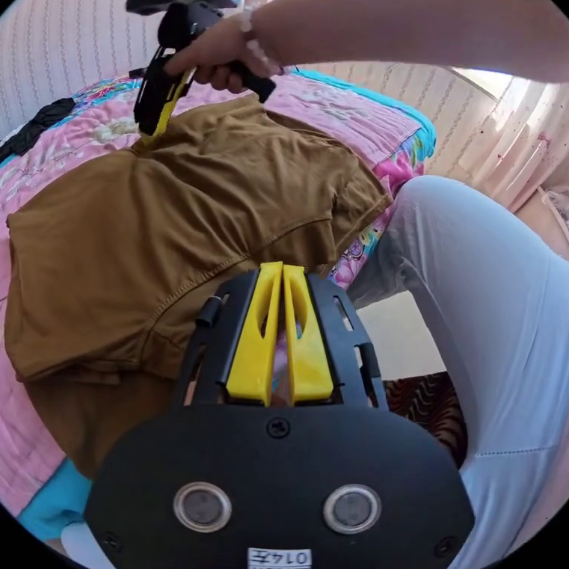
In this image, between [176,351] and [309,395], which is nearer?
[309,395]

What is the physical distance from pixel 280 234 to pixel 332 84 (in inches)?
33.29

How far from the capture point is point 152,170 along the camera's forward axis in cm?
18.5

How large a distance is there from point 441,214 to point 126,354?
37.1 centimetres

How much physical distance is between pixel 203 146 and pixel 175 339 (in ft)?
0.746

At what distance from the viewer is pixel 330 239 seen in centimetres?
20.1

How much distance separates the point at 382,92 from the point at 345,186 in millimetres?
1459

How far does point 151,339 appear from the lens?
0.395ft

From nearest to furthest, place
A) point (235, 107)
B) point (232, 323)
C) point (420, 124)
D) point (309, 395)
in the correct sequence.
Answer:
point (309, 395)
point (232, 323)
point (235, 107)
point (420, 124)

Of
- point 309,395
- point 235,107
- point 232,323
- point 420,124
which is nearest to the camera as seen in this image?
point 309,395

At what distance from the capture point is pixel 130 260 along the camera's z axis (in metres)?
0.134

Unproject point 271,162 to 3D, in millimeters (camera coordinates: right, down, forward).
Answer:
(-16, -139, 216)

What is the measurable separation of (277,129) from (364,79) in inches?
56.96

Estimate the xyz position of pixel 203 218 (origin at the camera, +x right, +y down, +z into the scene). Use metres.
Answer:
(-0.070, -0.055, 0.165)

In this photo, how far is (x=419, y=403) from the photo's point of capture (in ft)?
0.719

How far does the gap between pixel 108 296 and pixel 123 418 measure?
0.296 feet

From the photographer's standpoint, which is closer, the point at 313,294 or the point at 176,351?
the point at 313,294

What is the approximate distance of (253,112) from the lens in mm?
256

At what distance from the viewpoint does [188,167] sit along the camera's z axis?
7.57 inches

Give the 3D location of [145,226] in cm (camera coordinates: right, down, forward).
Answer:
(-11.7, -4.6, 15.0)

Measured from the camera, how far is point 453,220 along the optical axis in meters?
0.215

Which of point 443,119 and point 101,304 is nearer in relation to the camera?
point 101,304

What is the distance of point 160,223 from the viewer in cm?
15.4
